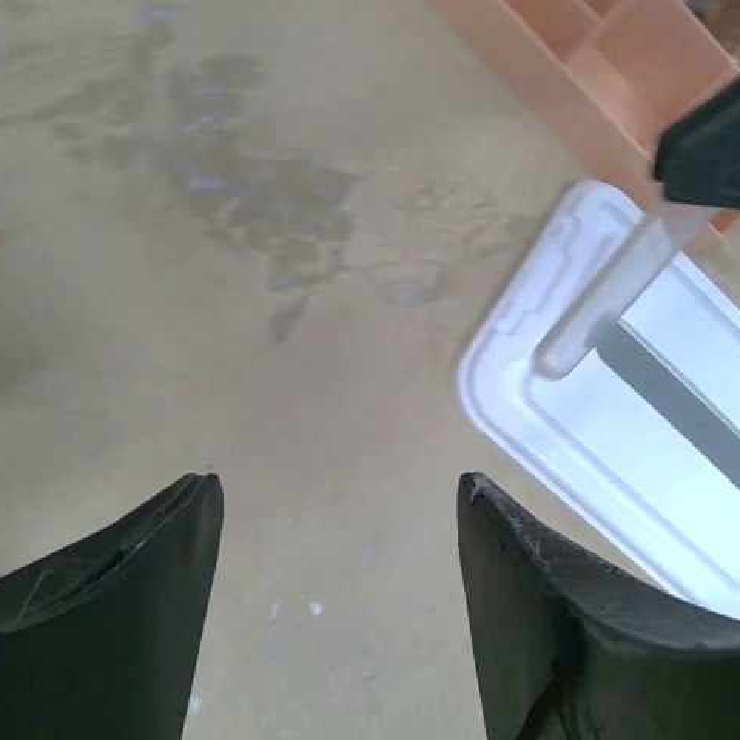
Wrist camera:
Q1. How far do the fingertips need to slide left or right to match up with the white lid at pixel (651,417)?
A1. Taken left-right from the claw, the white lid at pixel (651,417) is located 19.3 cm right.

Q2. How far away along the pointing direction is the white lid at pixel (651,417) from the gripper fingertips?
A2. The gripper's remaining advance to be level with the white lid at pixel (651,417) is 19.4 cm.

